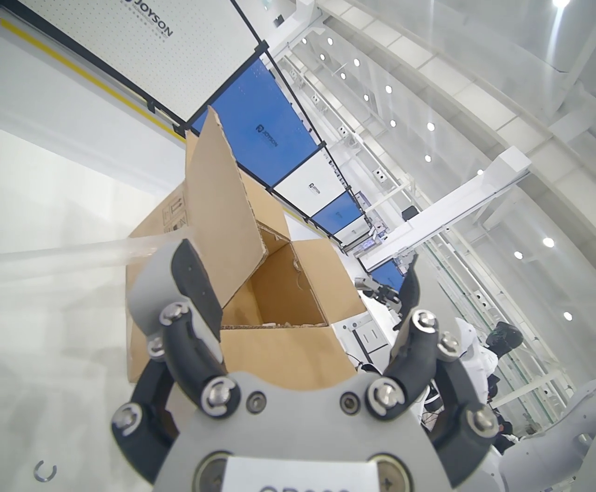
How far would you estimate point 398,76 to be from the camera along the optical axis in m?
5.492

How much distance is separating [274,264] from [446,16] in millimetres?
6265

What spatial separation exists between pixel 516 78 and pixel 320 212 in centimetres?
431.6

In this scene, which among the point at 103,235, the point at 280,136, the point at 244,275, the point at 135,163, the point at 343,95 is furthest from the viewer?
the point at 343,95

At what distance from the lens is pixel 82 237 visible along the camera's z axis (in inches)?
12.33

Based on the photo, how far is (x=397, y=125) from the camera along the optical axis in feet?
20.838

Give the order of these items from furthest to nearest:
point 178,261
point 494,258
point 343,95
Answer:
1. point 343,95
2. point 494,258
3. point 178,261

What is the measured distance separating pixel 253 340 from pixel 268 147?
9.331ft

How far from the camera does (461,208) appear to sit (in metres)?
4.598

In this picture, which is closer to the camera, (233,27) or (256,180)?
(233,27)

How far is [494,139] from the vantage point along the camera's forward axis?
14.088 ft

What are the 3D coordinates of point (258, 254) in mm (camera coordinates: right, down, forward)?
(-31, 6, 161)

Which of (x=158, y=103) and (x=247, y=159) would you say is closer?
(x=158, y=103)

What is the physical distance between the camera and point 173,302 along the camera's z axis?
81mm

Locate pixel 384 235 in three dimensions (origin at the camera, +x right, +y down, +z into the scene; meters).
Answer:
(2.241, -0.303, 6.052)

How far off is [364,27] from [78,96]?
22.342 feet

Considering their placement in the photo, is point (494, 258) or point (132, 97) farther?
point (494, 258)

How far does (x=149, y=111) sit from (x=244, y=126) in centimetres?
90.2

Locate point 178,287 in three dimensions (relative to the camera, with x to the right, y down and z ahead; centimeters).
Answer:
(-4.7, 1.6, 8.3)

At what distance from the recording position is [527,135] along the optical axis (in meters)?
3.787

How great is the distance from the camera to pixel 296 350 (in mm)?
306

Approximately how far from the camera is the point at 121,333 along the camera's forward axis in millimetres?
289

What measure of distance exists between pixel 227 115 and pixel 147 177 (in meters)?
1.198
